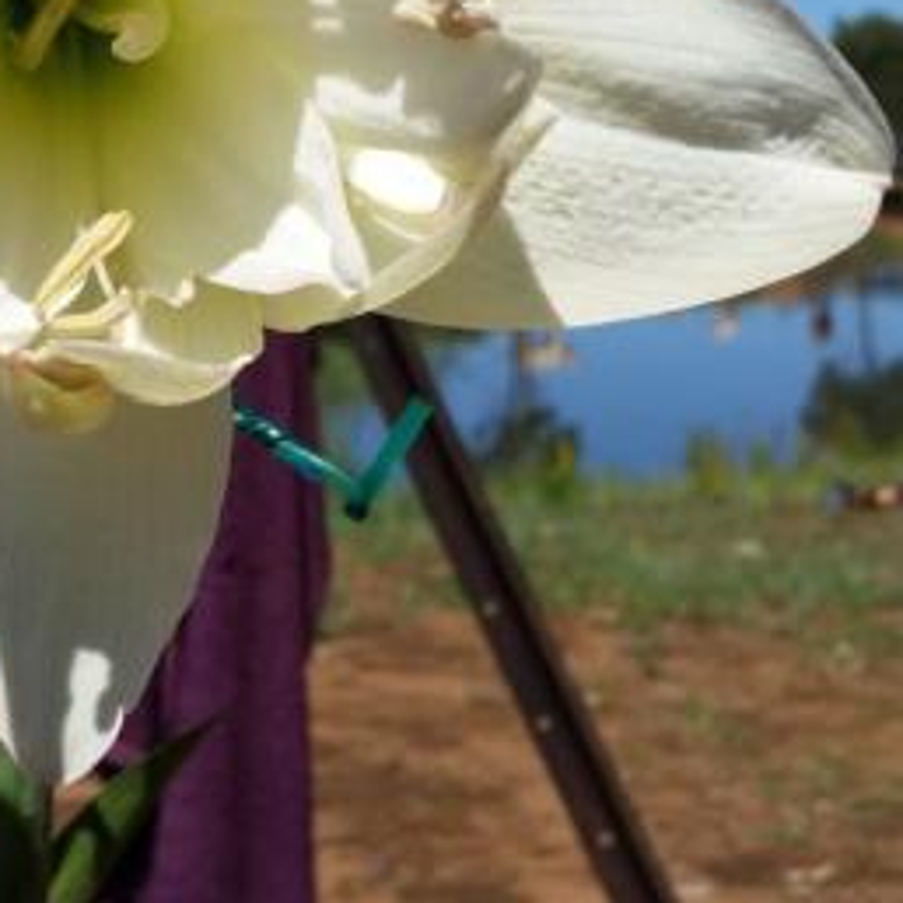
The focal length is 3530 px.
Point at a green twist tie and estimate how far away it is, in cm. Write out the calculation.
Location: (334, 470)
Endpoints: (236, 428), (404, 456)
Size in pixels = √((404 - 236)² + (456 - 428)²) = 170 px
Actual size ≈ 2.2 cm
Depth = focal length · actual size / size in pixels = 3530 · 2.2 / 170 = 45.7 cm
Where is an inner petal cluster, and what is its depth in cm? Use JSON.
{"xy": [141, 15], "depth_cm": 43.1}
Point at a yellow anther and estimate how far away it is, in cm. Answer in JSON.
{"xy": [54, 15], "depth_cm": 42.8}
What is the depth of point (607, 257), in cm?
41.1
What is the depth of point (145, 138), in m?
0.436
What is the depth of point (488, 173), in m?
0.391
